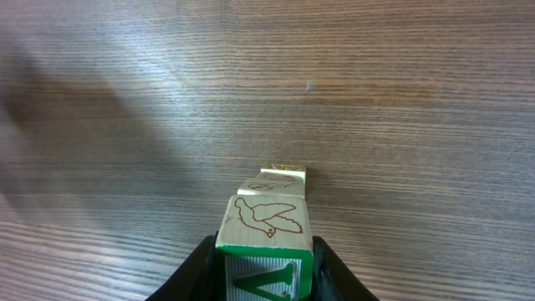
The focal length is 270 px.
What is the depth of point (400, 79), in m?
0.19
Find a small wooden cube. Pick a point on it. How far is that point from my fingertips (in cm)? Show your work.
Where the fingertips would meet: at (264, 249), depth ≈ 9.5 cm
Small wooden cube: at (264, 252), depth ≈ 8.0 cm
Forward = object depth - fingertip depth = 8.0 - 9.5 = -1.5 cm
Right of the fingertips ≈ 0.0 cm
Down from the fingertips ≈ -0.5 cm
Distance = √(forward² + right² + down²) = √((-1.5)² + 0.0² + (-0.5)²) = 1.6 cm
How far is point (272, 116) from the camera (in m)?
0.21
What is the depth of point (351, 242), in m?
0.21
